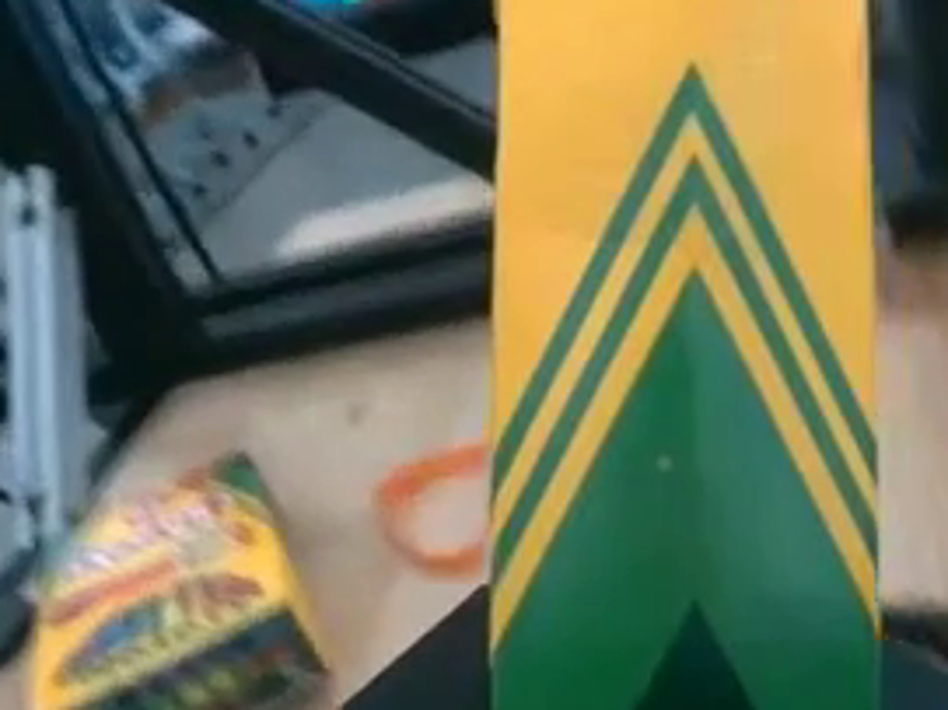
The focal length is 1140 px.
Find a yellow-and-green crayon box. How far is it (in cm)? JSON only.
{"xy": [173, 641], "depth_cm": 29.9}
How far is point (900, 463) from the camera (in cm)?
31.4
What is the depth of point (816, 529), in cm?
7.5
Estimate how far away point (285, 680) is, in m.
0.302
